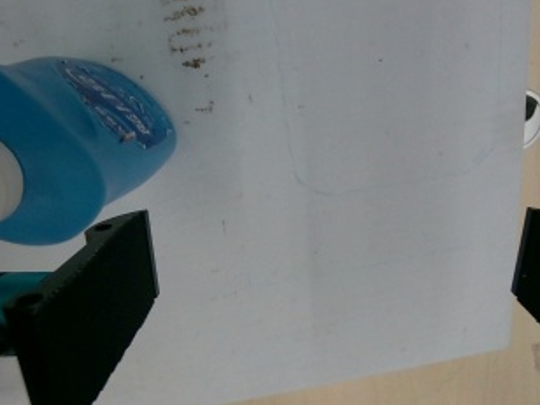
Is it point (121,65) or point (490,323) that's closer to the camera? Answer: Point (121,65)
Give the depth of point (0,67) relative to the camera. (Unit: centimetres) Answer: About 13.9 cm
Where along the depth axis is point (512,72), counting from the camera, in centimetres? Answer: About 30.2 cm
